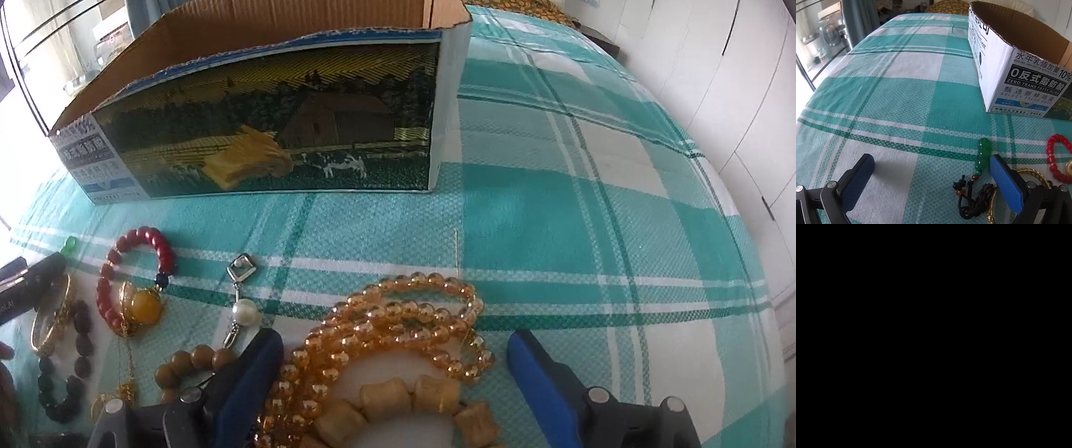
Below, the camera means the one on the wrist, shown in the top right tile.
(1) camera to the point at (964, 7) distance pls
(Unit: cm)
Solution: 142.2 cm
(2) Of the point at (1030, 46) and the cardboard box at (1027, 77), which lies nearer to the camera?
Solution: the cardboard box at (1027, 77)
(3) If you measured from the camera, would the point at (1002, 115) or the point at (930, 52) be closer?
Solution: the point at (1002, 115)
